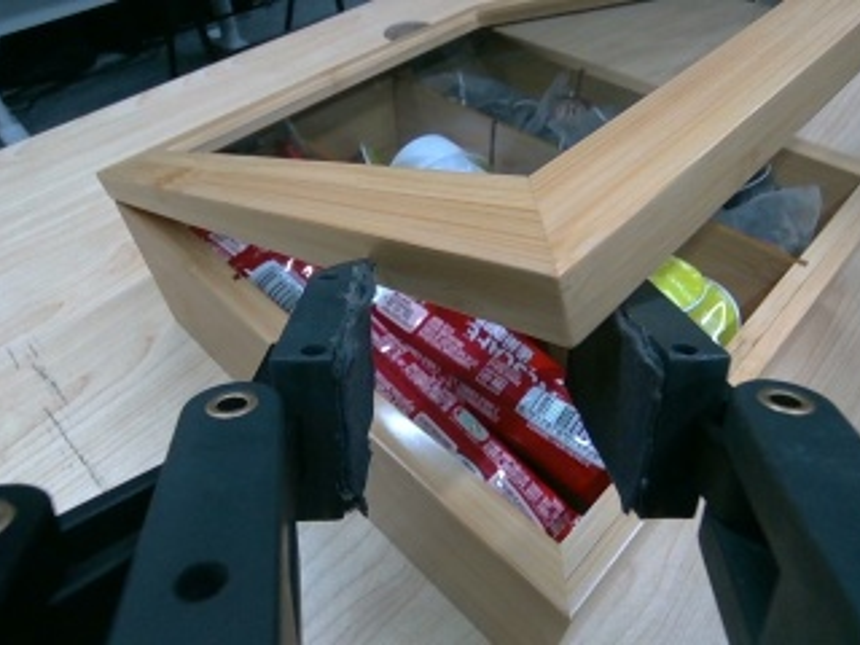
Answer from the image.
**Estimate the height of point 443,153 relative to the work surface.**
6.2 cm

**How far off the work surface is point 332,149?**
5.8 cm

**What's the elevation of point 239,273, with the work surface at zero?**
7.4 cm

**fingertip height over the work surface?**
13.6 cm

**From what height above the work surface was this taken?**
21.3 cm

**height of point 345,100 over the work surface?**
7.5 cm

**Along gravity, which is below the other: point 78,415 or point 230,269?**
Point 78,415

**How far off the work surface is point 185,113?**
0.0 cm

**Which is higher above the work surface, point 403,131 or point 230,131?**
Point 230,131

